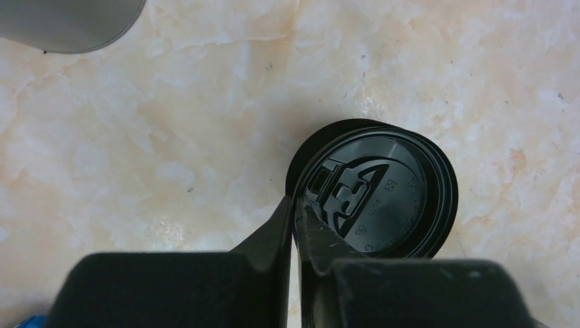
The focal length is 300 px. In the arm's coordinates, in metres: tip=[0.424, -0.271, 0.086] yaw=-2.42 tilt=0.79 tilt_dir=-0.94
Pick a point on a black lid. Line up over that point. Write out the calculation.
Black lid: pixel (371, 175)
Where the gripper would land: (287, 183)
Error right in the image ~ 0.043 m
Error up in the image ~ 0.011 m
Image right, in the arm's axes = (cos(yaw), sin(yaw)) = (cos(-2.42), sin(-2.42)) = (-0.751, -0.661)
Image up, in the arm's axes = (-sin(yaw), cos(yaw)) = (0.661, -0.751)
Move = error right * image right + error up * image up = 0.043 * (-0.751, -0.661) + 0.011 * (0.661, -0.751) = (-0.025, -0.037) m
Goal = tip + move = (0.424, -0.271) + (-0.025, -0.037) = (0.399, -0.308) m
Distance to move = sqrt((-0.025)**2 + (-0.037)**2) = 0.045 m
Already lined up (within 0.02 m)? 0.045 >= 0.02, so no
